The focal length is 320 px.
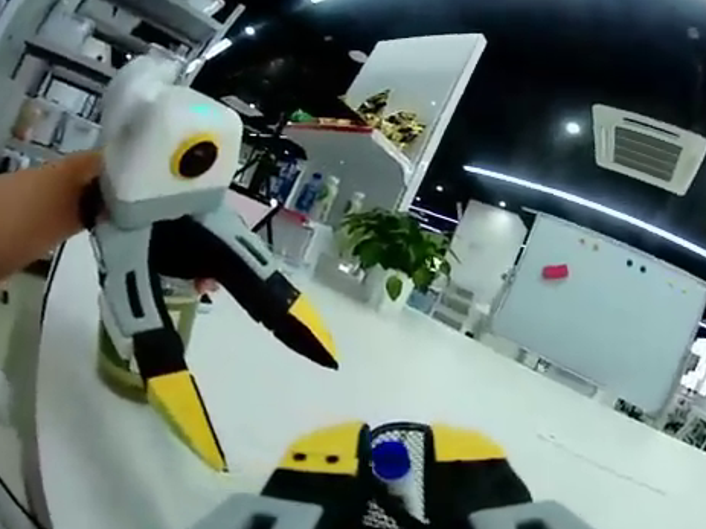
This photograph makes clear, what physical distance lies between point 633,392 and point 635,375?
0.07m

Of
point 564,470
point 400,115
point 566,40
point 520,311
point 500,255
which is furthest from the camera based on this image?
point 500,255

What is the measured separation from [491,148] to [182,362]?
448.6 centimetres

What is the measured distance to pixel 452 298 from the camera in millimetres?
3723

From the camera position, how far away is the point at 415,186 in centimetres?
130.0

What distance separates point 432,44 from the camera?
1340 millimetres

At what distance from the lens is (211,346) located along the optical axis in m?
0.34

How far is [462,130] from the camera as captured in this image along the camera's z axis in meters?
3.83

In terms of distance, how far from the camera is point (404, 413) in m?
0.37

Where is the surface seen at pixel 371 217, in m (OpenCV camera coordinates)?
(0.055, -0.145, 0.981)

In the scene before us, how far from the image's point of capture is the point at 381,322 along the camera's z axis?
835mm

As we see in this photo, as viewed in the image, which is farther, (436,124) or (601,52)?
(601,52)

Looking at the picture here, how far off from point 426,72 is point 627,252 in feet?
4.04

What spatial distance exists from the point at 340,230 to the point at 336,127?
0.43 metres

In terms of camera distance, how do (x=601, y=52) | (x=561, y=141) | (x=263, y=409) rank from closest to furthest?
(x=263, y=409) → (x=601, y=52) → (x=561, y=141)

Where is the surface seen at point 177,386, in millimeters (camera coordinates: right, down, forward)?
(-78, 51, 118)

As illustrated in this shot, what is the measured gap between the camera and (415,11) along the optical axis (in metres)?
2.26

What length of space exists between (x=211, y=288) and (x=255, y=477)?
136 mm

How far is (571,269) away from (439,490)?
1.37 metres

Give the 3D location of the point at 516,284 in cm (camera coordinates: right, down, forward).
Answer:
(70.0, 8.5, 126.1)

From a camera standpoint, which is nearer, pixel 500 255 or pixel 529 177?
pixel 529 177

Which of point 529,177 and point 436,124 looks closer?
point 436,124

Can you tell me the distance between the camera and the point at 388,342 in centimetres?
66.9
